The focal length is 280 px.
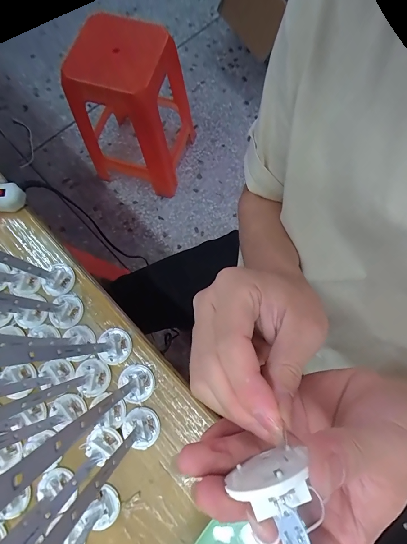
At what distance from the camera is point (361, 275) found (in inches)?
11.13

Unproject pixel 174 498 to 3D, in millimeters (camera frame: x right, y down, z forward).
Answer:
(-29, 227, 284)

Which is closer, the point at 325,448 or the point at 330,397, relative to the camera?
the point at 325,448

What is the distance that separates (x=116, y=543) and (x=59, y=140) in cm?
143.4

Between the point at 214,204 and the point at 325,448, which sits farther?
the point at 214,204

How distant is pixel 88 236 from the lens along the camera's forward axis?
4.023ft

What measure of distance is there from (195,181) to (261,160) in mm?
983

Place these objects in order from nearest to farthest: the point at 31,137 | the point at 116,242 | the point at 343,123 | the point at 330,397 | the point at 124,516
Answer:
1. the point at 330,397
2. the point at 343,123
3. the point at 124,516
4. the point at 116,242
5. the point at 31,137

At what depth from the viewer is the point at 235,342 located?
137 mm

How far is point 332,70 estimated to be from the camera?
7.63 inches

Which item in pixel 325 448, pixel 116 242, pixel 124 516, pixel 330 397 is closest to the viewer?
pixel 325 448

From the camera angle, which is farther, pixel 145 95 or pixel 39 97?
pixel 39 97

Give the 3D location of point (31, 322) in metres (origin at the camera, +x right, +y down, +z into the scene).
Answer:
(-0.196, 0.058, 0.323)

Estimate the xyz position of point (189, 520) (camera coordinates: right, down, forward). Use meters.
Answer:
(-0.014, 0.245, 0.280)

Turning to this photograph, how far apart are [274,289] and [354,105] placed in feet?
0.475

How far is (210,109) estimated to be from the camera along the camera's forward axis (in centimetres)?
136.8

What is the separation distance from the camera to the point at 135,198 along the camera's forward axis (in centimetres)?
123.4

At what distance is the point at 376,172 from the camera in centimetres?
20.3

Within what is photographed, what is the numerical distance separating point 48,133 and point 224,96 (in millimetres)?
836

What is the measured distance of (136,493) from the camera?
287 millimetres

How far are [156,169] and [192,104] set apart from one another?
460 millimetres

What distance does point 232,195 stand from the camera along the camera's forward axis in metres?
1.233

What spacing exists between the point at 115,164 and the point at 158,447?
1.035 meters
